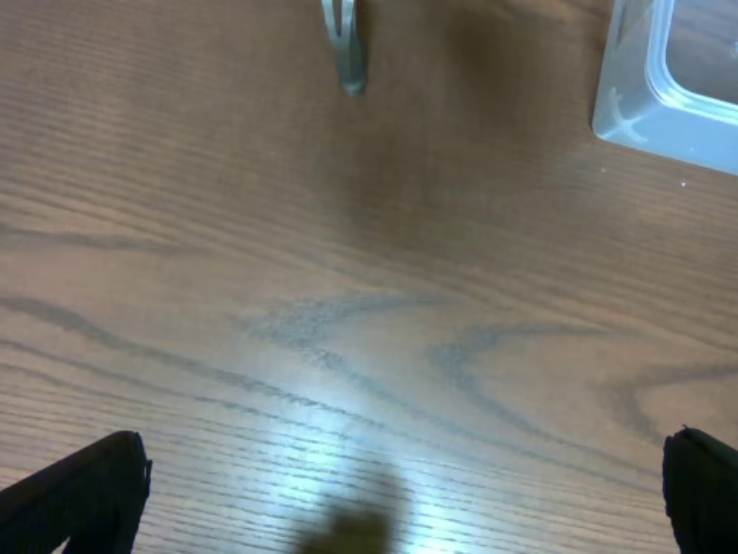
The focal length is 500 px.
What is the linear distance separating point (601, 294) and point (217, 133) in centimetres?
25.4

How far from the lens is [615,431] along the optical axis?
0.296 metres

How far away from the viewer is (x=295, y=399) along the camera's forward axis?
1.001 feet

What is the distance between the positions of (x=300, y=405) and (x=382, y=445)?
0.055m

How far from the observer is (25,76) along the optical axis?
31.4 centimetres

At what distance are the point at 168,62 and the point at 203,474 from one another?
0.812 feet

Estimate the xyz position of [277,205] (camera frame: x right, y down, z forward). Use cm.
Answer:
(-5.4, -4.3, 30.7)

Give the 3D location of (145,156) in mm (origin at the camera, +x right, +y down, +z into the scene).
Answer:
(-132, -72, 311)

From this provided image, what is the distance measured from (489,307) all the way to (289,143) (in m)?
0.156

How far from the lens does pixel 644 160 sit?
29.8cm

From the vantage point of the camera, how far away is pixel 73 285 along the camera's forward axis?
0.312 metres

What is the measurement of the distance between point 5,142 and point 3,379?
0.139 m

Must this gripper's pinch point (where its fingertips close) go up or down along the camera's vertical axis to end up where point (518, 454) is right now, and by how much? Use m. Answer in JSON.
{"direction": "down", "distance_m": 0.075}

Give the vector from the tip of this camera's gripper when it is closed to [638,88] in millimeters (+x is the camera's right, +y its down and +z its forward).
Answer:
(118, -122, 126)

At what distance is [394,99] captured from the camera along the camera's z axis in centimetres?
30.5

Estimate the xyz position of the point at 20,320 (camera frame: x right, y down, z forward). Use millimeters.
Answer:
(-203, 26, 313)

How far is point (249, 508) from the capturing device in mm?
305

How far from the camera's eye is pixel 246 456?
0.306 m

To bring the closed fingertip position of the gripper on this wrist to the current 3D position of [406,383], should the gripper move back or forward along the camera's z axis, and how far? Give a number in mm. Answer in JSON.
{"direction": "forward", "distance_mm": 208}

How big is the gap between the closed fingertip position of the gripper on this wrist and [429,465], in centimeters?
22.3

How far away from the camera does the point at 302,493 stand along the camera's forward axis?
11.98 inches

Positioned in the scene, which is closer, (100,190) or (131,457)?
(131,457)

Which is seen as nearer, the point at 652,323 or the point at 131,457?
the point at 131,457

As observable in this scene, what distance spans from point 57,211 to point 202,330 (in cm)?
11.0
